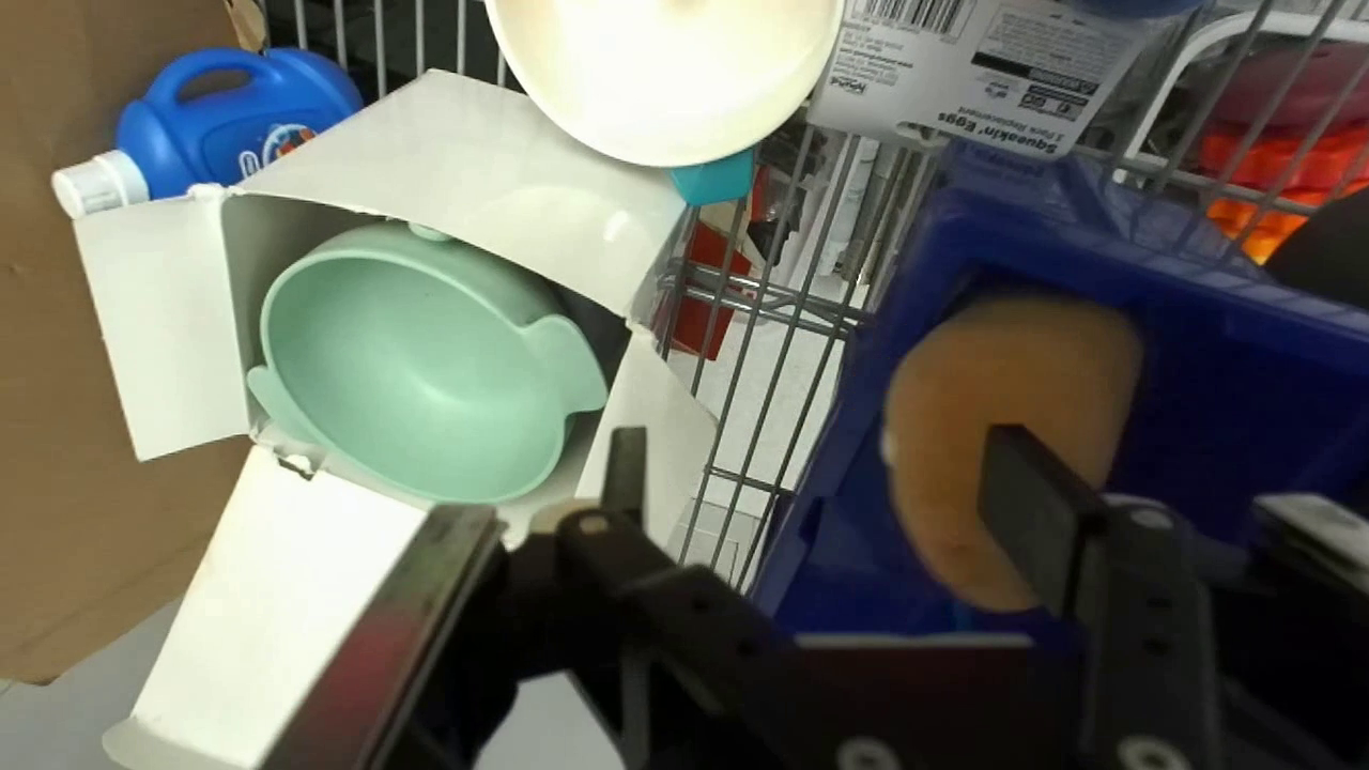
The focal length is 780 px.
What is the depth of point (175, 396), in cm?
29.9
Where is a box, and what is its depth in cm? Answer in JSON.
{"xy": [449, 158], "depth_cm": 30.3}
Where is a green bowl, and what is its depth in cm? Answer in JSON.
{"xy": [430, 375], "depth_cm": 32.7}
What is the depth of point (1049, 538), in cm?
13.9
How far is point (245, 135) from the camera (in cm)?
32.5
